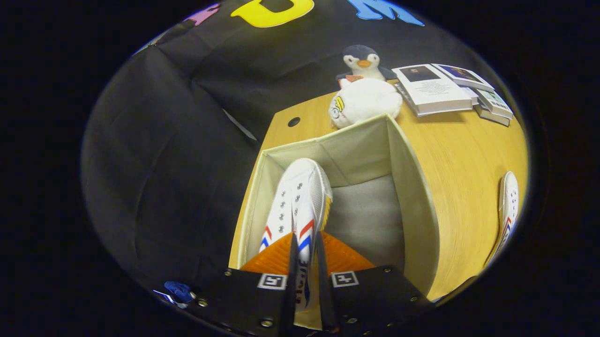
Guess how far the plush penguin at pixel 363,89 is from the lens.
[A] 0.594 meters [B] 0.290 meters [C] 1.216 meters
B
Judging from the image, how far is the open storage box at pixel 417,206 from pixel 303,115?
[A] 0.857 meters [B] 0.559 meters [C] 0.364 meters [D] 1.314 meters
B
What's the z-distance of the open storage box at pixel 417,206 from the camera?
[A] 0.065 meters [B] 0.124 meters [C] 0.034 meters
B
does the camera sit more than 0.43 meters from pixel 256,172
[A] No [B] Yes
A
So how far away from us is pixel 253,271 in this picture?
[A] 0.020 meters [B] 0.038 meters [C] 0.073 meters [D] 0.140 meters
C
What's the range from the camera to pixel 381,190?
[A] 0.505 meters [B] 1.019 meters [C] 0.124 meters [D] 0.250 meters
D
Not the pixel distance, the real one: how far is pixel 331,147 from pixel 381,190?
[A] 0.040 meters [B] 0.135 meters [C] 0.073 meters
B
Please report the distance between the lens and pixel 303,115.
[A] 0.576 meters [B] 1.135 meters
A
